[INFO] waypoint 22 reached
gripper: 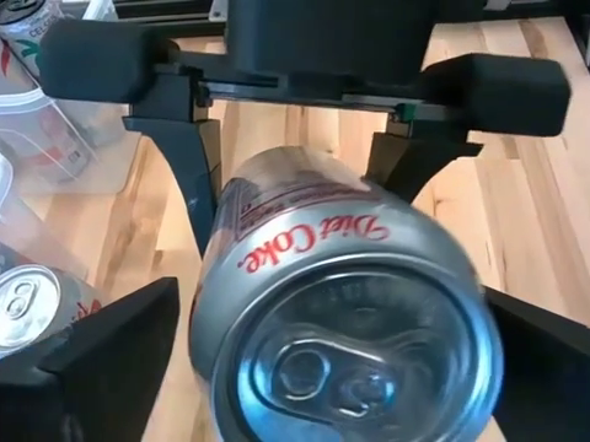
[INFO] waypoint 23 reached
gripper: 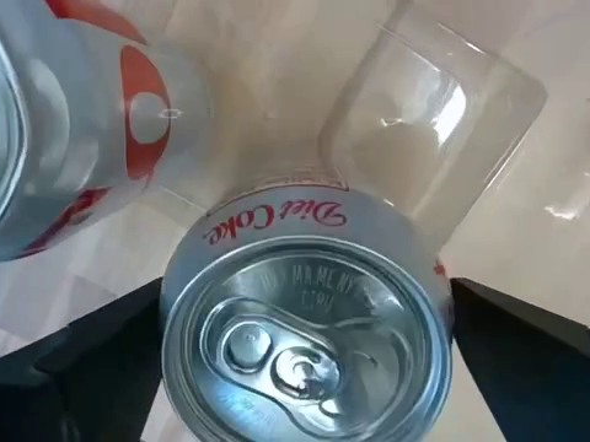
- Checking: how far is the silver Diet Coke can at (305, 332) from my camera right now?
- About 78 millimeters
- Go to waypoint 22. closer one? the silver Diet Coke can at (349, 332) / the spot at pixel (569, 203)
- The silver Diet Coke can at (349, 332)
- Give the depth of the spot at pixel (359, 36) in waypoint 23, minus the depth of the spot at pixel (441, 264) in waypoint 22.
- 90 millimeters
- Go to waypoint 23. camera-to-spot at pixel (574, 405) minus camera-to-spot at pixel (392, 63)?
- About -101 millimeters
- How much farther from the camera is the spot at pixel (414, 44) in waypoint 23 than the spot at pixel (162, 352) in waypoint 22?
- 75 millimeters
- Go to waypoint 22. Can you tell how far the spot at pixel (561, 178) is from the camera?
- About 381 millimeters
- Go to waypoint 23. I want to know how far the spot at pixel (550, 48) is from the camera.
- About 167 millimeters
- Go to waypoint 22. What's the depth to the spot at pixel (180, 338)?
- About 327 millimeters
